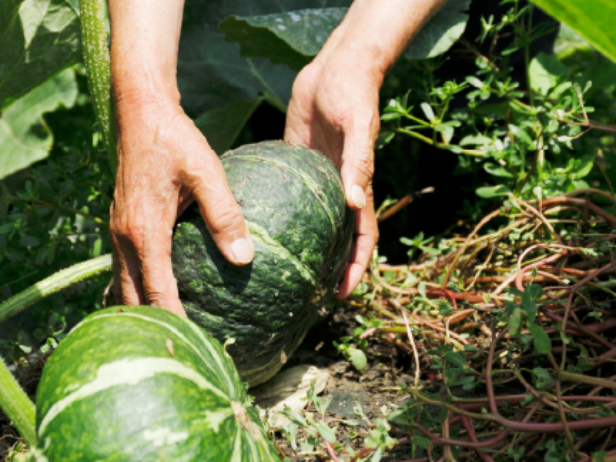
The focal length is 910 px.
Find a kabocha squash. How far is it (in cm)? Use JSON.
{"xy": [281, 255], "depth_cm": 69.3}
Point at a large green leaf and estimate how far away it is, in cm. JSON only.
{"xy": [320, 26], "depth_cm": 88.6}
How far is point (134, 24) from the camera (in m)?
0.741
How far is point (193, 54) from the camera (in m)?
1.021
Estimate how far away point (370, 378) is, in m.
0.785
